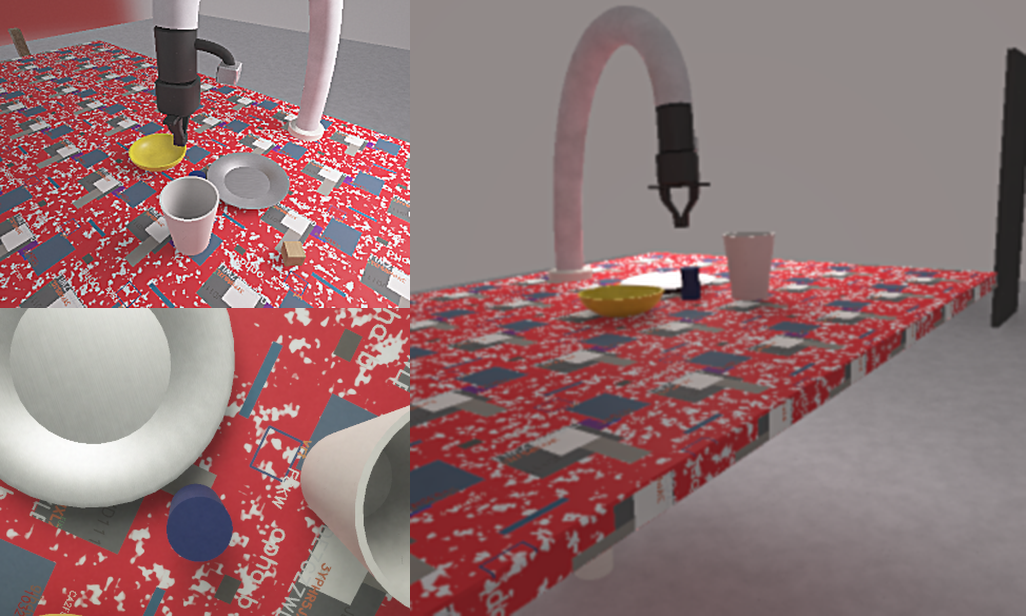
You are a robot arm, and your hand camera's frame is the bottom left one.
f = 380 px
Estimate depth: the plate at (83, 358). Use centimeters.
22.6 cm
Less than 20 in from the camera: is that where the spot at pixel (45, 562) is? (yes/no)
yes
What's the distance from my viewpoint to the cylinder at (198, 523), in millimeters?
187 mm
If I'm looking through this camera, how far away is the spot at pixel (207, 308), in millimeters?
218 mm
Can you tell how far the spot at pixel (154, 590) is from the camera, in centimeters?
24.1 cm
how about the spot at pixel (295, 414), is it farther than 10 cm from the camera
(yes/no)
yes
